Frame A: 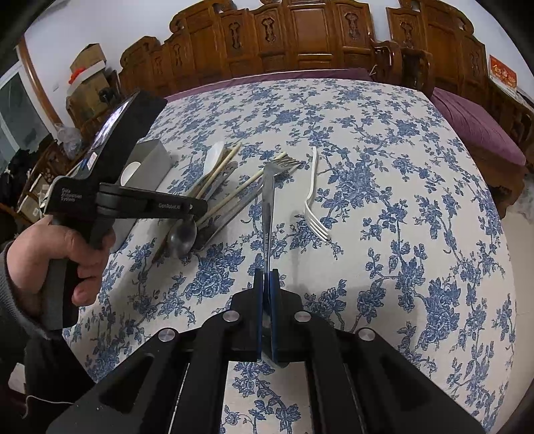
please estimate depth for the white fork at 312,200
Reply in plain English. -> In camera coordinates, the white fork at 312,200 has a depth of 22.8 cm.
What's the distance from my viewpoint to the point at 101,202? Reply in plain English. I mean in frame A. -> The scene depth at the point at 101,202 is 10.4 cm.
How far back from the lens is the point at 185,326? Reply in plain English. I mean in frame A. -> Measured from the camera, the point at 185,326 is 17.3 cm away.
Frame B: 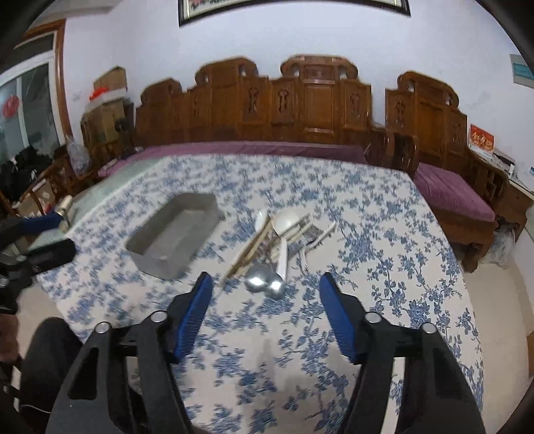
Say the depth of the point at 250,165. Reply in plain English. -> The point at 250,165 appears at a camera distance of 70.5 cm.
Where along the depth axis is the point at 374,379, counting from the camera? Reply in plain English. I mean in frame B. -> The camera sees the point at 374,379 at a depth of 4.4 cm.
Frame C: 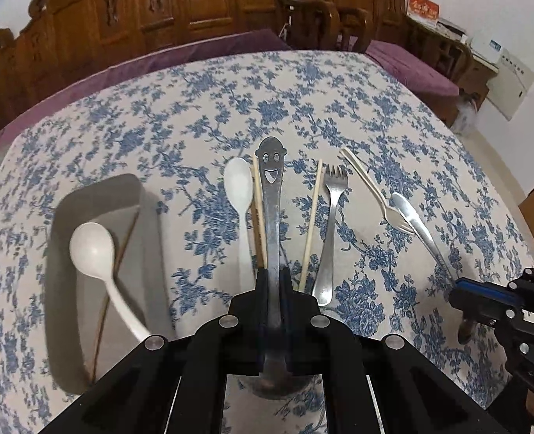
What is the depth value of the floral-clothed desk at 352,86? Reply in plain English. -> From the lens, the floral-clothed desk at 352,86 is about 42.3 cm away.
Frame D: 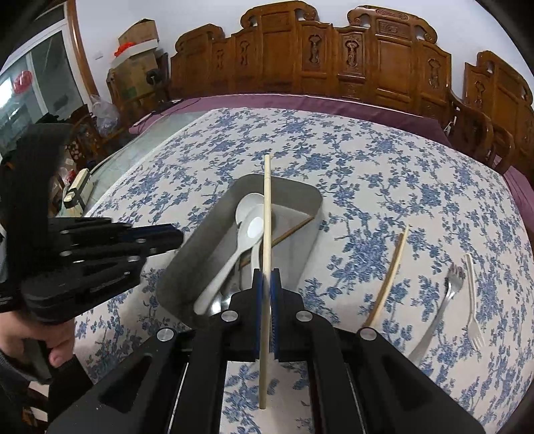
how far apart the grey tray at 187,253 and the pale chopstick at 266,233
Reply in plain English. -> The distance from the grey tray at 187,253 to the pale chopstick at 266,233 is 12.6 cm.
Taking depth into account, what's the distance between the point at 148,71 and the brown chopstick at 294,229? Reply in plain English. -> The brown chopstick at 294,229 lies at a distance from the point at 148,71 of about 186.9 cm.
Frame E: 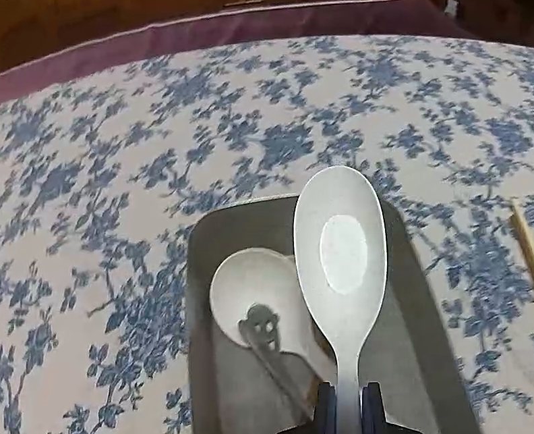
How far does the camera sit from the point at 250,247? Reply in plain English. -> The estimated depth of the point at 250,247 from the camera is 24.3 cm.
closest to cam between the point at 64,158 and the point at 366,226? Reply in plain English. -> Between the point at 64,158 and the point at 366,226, the one that comes first in depth is the point at 366,226.
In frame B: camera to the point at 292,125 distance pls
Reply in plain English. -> The depth of the point at 292,125 is 126.3 cm.
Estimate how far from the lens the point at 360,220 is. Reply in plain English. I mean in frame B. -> The photo places the point at 360,220 at a depth of 42.7 cm.
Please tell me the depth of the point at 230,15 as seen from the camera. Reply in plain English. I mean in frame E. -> The point at 230,15 has a depth from the camera of 101.7 cm.
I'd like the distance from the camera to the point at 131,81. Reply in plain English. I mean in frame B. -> Measured from the camera, the point at 131,81 is 142.0 cm away.
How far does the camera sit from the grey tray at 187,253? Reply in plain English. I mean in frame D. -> The grey tray at 187,253 appears at a camera distance of 22.5 cm.
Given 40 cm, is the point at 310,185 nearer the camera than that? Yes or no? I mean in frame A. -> yes
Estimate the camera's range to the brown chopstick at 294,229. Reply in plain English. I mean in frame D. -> The range from the camera to the brown chopstick at 294,229 is 27.5 cm.
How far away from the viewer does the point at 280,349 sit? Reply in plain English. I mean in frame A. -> The range from the camera to the point at 280,349 is 6.7 cm.
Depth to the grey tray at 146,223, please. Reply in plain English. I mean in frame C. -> The estimated depth of the grey tray at 146,223 from the camera is 20.5 cm.
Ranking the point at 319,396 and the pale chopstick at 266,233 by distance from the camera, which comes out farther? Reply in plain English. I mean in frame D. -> Of the point at 319,396 and the pale chopstick at 266,233, the more distant from the viewpoint is the pale chopstick at 266,233.
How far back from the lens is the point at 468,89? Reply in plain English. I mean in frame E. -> As far as I can tell, the point at 468,89 is 44.5 cm from the camera.
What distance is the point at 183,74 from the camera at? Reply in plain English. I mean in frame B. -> From where the picture was taken, the point at 183,74 is about 130.9 cm away.
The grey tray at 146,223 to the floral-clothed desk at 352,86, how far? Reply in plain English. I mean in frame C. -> The distance from the grey tray at 146,223 to the floral-clothed desk at 352,86 is 45.7 cm.
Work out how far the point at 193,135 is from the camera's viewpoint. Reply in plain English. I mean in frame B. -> The z-distance from the camera to the point at 193,135 is 150.8 cm.
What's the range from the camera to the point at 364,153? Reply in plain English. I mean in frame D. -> In camera coordinates, the point at 364,153 has a depth of 37.9 cm.
